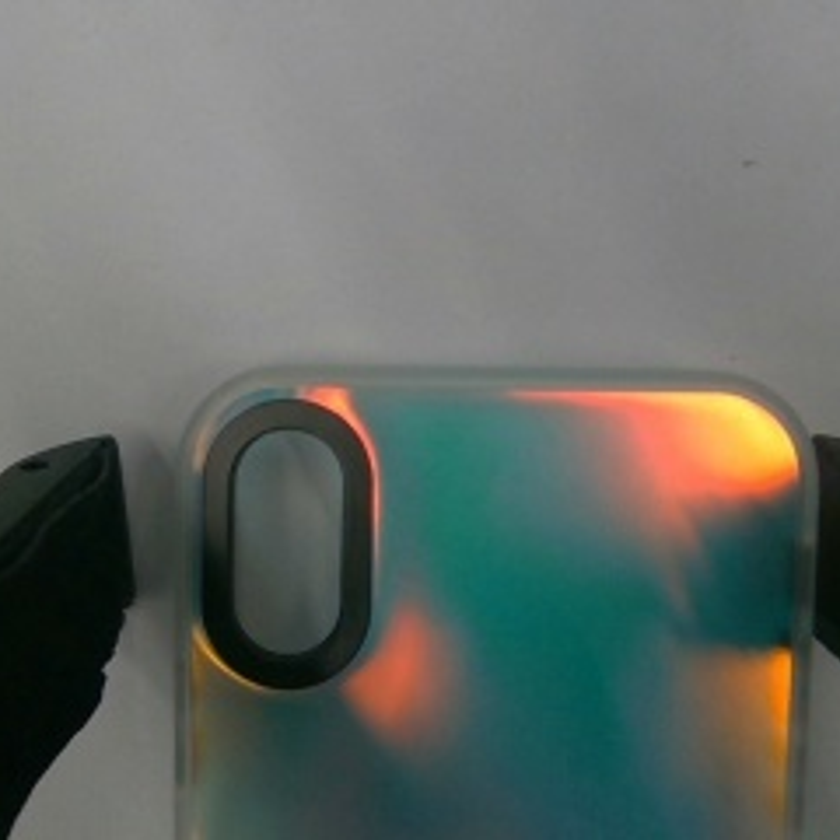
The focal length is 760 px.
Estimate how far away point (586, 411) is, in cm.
9.3
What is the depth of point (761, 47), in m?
0.096
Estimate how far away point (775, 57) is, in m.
0.096
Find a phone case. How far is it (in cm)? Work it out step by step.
Location: (544, 687)
Endpoints: (183, 605), (806, 605)
Span in the image = 806 - 183 = 623 px
Physical span ≈ 7.2 cm
Depth = focal length * physical span / span in the image = 760 * 7.2 / 623 = 8.8 cm
